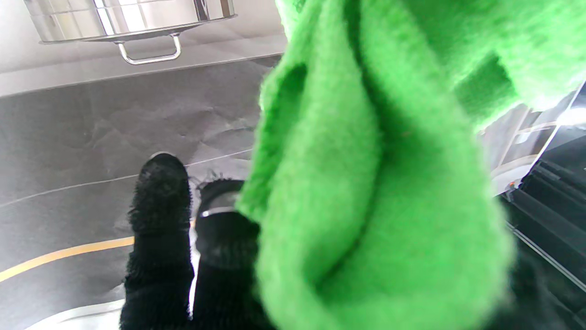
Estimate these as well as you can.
For pixel (220, 63) versus pixel (52, 295), the deeper object is pixel (52, 295).
Straight-line distance, pixel (131, 187) to pixel (78, 245): 18.5 cm.
Pixel (131, 187) has a depth from the camera of 48.4 cm.
